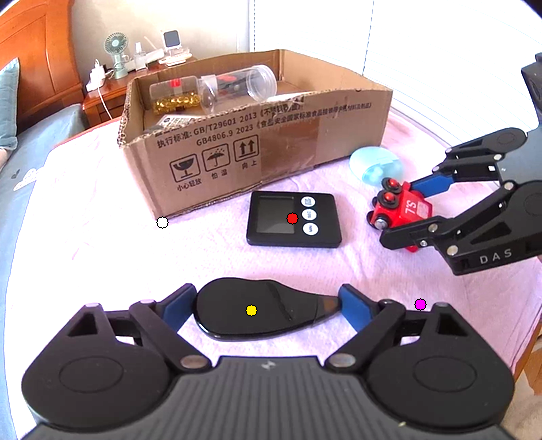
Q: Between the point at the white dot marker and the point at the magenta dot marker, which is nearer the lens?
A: the point at the magenta dot marker
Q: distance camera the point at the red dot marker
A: 189 millimeters
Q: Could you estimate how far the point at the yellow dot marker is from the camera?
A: 134 millimeters
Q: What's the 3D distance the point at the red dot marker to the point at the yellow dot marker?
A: 81 millimeters
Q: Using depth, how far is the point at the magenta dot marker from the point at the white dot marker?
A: 207 millimeters
